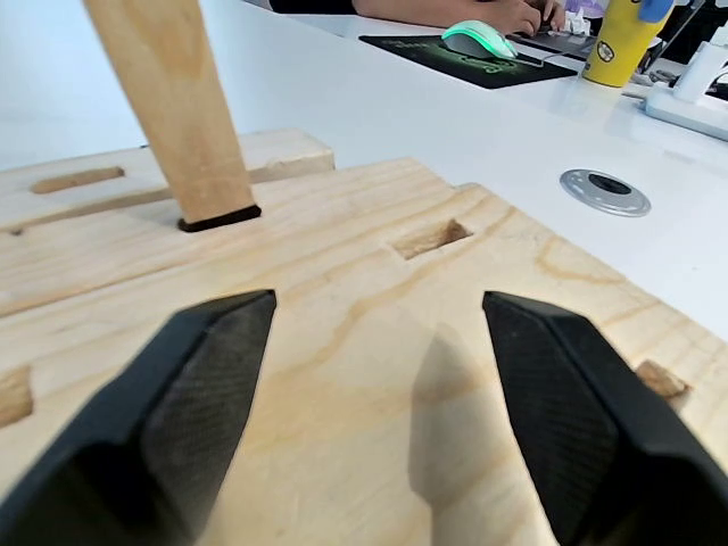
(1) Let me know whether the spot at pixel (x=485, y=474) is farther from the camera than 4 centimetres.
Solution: yes
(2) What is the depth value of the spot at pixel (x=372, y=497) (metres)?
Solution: 0.08
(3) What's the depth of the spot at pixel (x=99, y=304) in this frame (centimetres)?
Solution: 10
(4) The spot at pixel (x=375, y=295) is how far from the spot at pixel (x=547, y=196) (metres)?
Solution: 0.16
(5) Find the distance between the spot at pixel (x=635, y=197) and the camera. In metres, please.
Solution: 0.23
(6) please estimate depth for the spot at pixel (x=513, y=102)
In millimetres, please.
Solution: 352
